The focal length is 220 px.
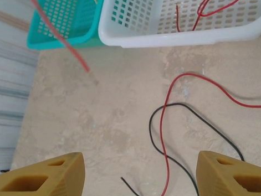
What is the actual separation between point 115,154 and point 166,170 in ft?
0.370

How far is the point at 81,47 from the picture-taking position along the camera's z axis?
1.853 ft

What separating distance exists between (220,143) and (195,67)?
0.410 feet

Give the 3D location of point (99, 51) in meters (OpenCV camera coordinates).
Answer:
(-0.072, -0.112, 0.517)

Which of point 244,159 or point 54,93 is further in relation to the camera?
point 54,93

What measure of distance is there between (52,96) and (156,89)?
0.344 meters

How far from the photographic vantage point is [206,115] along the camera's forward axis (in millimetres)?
327

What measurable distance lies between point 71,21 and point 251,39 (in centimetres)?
46.4

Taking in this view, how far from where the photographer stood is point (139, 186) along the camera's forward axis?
0.383 meters

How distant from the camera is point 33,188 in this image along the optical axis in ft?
0.254

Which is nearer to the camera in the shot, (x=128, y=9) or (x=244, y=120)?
(x=244, y=120)

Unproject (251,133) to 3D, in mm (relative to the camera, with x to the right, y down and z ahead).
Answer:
(160, 47, 284)

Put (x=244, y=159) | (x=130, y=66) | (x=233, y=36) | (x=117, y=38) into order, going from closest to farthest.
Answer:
1. (x=233, y=36)
2. (x=244, y=159)
3. (x=117, y=38)
4. (x=130, y=66)

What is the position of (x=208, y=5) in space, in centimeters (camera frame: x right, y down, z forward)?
(12.9, -15.3, 34.6)

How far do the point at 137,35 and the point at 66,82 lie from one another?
0.892 feet

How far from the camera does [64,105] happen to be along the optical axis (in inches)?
22.32

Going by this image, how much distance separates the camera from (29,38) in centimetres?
52.9

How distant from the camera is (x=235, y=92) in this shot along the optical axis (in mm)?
304

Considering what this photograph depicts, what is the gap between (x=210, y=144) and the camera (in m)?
0.316

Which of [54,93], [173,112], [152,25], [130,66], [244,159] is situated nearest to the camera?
[244,159]

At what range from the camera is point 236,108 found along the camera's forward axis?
30.1 cm

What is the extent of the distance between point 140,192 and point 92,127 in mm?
175

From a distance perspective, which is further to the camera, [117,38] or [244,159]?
[117,38]
